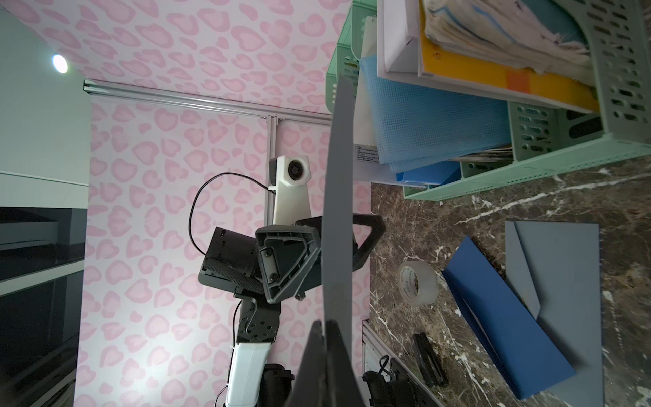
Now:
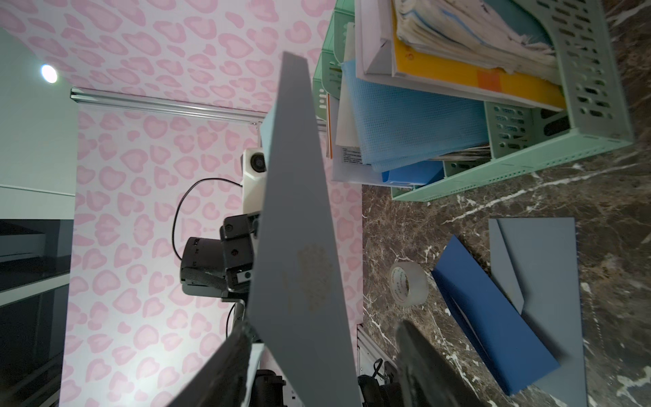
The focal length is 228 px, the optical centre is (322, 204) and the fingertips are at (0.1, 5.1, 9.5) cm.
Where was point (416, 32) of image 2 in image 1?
[445, 30]
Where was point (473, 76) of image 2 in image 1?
[501, 77]
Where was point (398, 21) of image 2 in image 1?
[426, 19]
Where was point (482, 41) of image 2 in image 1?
[514, 39]
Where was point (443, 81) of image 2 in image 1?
[471, 81]
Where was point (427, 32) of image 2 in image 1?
[457, 30]
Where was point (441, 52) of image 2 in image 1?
[470, 51]
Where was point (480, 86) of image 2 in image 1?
[509, 87]
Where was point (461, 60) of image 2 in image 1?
[490, 59]
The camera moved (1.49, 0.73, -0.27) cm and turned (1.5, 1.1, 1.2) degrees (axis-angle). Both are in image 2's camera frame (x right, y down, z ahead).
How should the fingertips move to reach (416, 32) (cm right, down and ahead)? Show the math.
In image 1: (445, 30)
Lens distortion: small
With the camera's turn undone = (445, 30) rotated by (-1.5, -1.1, -1.2) degrees = (434, 38)
Disparity in x = 434 - 416 = 18 px
Pixels from centre = 434 - 322 = 112 px
Depth = (focal length × move right - pixels from centre × move ahead) / disparity = (228 × 1.49 - 112 × (-0.27)) / 18 = (339.72 - (-30.24)) / 18 = 369.96 / 18 = 20.6 cm
Right of the camera ≈ 8.4 cm
Down from the camera ≈ -14.5 cm
From the fingertips = (right, down, depth) - fingertips = (8.4, -14.5, 20.6) - (0.1, 5.1, 9.5) = (8.3, -19.6, 11.1) cm
If I closed now, would that point be between the fingertips? no
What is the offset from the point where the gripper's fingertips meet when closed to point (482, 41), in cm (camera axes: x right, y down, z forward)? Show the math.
In image 1: (514, 39)
Lens distortion: small
With the camera's turn undone = (514, 39) rotated by (-1.5, -1.1, -1.2) degrees = (500, 47)
Disparity in x = 500 - 482 = 18 px
Pixels from centre = 500 - 322 = 178 px
Depth = (focal length × move right - pixels from centre × move ahead) / disparity = (228 × 1.49 - 178 × (-0.27)) / 18 = (339.72 - (-48.06)) / 18 = 387.78 / 18 = 21.5 cm
Right of the camera ≈ 15.1 cm
Down from the camera ≈ -14.4 cm
From the fingertips = (right, down, depth) - fingertips = (15.1, -14.4, 21.5) - (0.1, 5.1, 9.5) = (15.0, -19.5, 12.0) cm
If I closed now, would that point be between the fingertips? no
